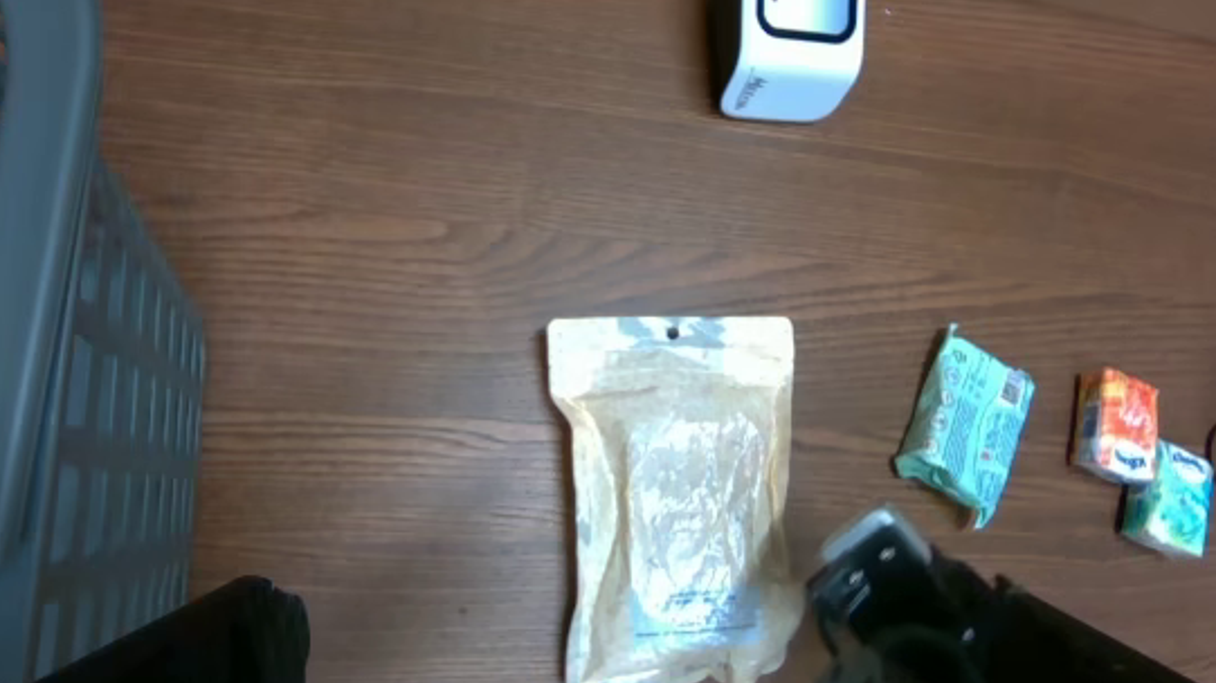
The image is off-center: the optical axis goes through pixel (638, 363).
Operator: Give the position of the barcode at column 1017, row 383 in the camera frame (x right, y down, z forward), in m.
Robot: 0.271, 0.014, 0.518
